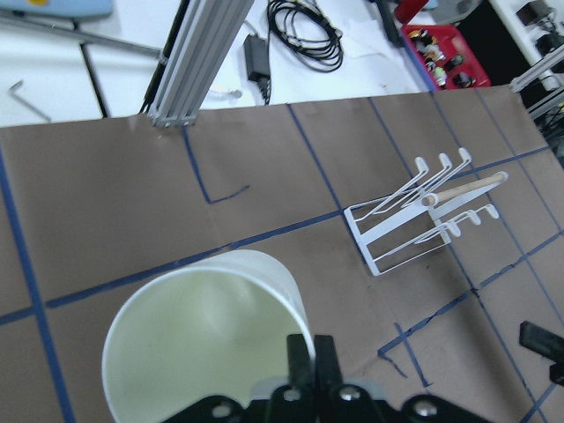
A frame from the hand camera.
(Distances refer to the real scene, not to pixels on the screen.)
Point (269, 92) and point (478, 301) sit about 0.618 m from each other.
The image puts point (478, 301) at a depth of 0.828 m.
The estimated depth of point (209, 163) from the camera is 0.653 m.
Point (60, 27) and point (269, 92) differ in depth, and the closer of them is point (60, 27).
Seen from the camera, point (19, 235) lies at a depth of 0.482 m.
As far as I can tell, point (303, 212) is 0.706 m from the camera.
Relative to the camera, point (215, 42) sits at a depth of 0.507 m.
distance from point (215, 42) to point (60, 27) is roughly 0.361 m
